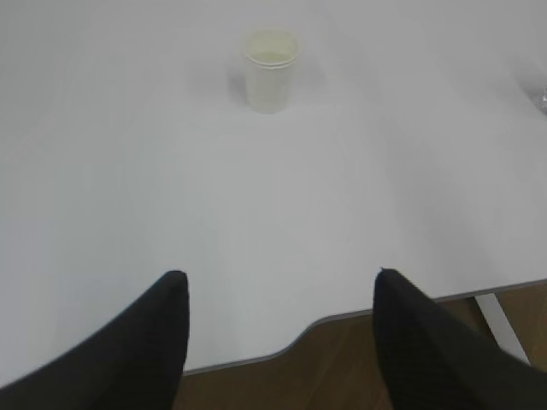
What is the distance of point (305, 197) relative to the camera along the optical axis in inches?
17.14

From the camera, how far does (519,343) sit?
102.5 centimetres

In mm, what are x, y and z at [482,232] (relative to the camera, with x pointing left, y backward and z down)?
(-207, -419, 41)

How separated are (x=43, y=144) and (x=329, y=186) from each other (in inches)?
12.22

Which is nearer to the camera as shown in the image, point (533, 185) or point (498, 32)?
point (533, 185)

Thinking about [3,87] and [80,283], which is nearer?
[80,283]

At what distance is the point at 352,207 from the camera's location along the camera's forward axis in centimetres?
43.0

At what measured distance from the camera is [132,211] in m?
0.413

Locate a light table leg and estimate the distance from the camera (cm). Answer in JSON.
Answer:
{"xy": [504, 329], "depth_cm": 104.6}

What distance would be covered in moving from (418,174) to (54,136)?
0.400 meters

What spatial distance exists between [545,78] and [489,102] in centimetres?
11.2

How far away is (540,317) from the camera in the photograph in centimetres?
108.4

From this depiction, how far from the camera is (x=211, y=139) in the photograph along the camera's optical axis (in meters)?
0.477

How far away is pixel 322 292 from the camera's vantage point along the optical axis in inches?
14.69

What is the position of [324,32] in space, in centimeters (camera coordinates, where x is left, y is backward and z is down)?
(-7.4, -61.3, -23.1)

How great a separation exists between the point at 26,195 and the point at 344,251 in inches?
12.40

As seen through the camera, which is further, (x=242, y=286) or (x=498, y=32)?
(x=498, y=32)

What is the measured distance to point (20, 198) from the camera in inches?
16.32
